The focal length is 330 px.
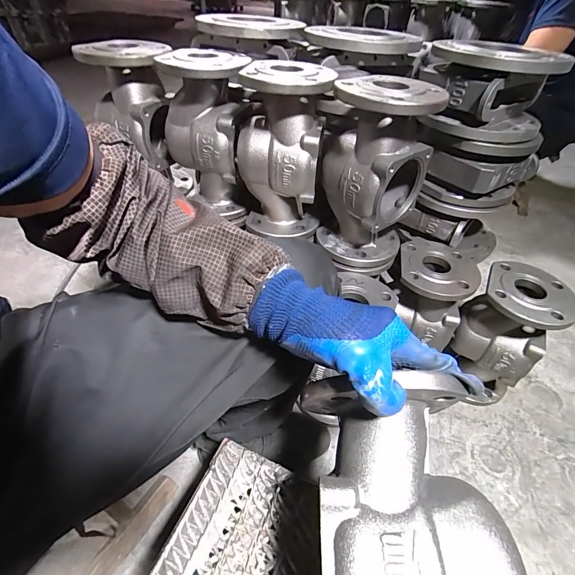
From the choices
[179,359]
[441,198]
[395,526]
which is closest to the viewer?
[395,526]

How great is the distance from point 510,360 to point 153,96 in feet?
2.695

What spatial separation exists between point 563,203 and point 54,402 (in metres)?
1.698

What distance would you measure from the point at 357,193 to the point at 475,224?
1.317 feet

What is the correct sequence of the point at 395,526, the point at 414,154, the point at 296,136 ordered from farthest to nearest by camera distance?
1. the point at 296,136
2. the point at 414,154
3. the point at 395,526

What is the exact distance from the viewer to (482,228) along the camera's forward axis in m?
0.751

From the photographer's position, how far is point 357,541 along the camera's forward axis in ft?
0.741

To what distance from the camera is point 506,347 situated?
606mm

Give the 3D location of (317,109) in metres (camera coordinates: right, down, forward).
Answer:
(0.057, -0.338, 0.620)

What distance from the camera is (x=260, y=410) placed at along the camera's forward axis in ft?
1.537

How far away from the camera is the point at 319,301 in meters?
0.257

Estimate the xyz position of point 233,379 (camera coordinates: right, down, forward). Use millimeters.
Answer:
(-50, 86, 315)

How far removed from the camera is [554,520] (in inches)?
22.04

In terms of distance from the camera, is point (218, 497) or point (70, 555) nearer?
point (218, 497)

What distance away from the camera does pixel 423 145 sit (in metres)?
0.505

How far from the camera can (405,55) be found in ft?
1.916

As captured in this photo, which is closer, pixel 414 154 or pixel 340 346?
pixel 340 346

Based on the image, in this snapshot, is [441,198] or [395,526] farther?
[441,198]

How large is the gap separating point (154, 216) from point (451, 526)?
32.3cm

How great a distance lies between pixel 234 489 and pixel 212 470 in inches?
1.40

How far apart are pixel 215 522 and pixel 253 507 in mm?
44

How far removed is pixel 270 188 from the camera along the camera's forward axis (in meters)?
0.605

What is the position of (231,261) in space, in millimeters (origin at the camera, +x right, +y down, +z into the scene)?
(-44, -21, 263)
